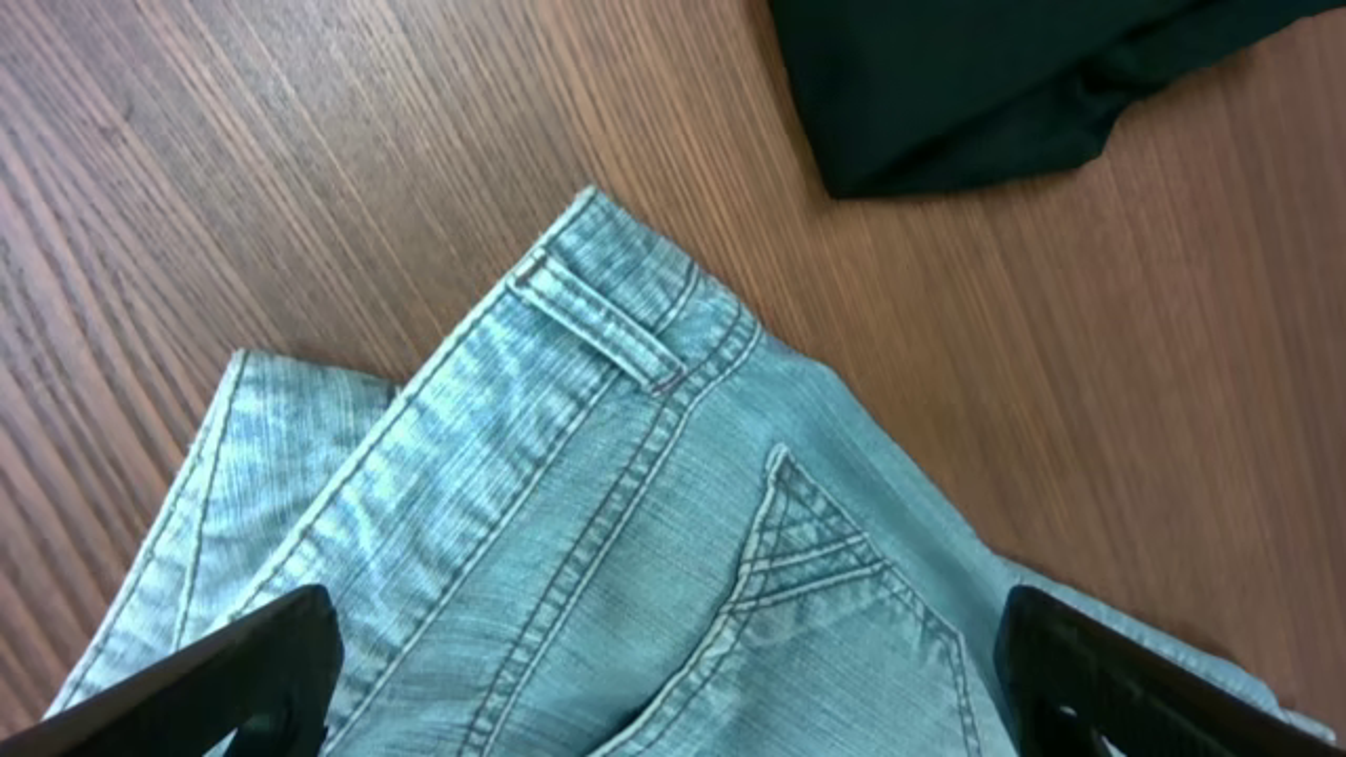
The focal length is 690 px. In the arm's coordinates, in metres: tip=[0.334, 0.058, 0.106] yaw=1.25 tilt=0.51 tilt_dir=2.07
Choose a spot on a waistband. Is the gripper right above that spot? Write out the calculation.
Waistband: at (631, 335)
Spot straight below the gripper: (551, 482)
Gap right in the image ≈ 0.020 m
Gap up in the image ≈ 0.037 m
Image right, in the arm's axes = (cos(yaw), sin(yaw)) = (cos(1.25), sin(1.25)) = (0.315, 0.949)
Image up, in the arm's axes = (-sin(yaw), cos(yaw)) = (-0.949, 0.315)
Move = gap right × image right + gap up × image up = 0.020 × (0.315, 0.949) + 0.037 × (-0.949, 0.315) = (-0.029, 0.031) m
Goal = tip + move = (0.334, 0.058) + (-0.029, 0.031) = (0.305, 0.089) m
Length of the move = √((-0.029)² + 0.031²) = 0.042 m
Lined up (within 0.02 m)? 0.042 ≥ 0.02, so no
